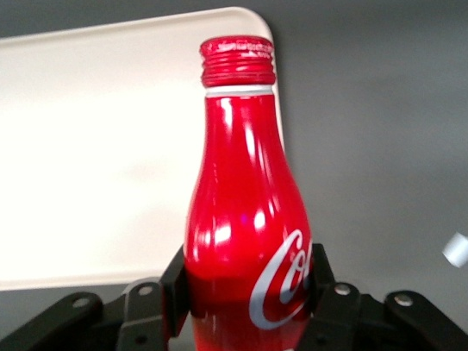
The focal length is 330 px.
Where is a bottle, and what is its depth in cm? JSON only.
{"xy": [246, 247], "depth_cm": 11.6}
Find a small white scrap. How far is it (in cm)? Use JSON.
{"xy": [461, 247], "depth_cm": 33.7}
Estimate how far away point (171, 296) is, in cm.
11.2
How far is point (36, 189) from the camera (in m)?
0.351
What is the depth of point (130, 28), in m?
0.318
